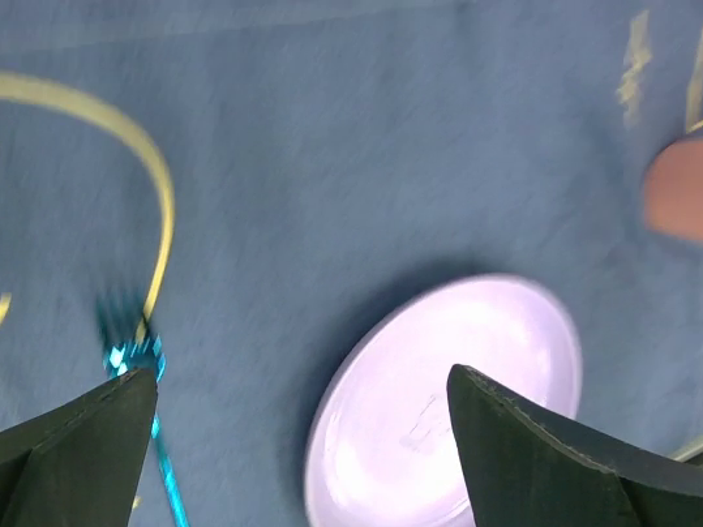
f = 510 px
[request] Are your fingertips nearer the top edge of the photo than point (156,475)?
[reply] Yes
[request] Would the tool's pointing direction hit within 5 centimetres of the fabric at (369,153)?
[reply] Yes
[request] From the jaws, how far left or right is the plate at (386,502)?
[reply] Right: 5.6 centimetres
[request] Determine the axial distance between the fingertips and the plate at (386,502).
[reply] Approx. 3.6 centimetres
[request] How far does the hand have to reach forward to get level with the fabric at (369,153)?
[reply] Approx. 13.6 centimetres
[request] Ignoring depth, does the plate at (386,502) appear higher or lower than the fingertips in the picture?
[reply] Lower
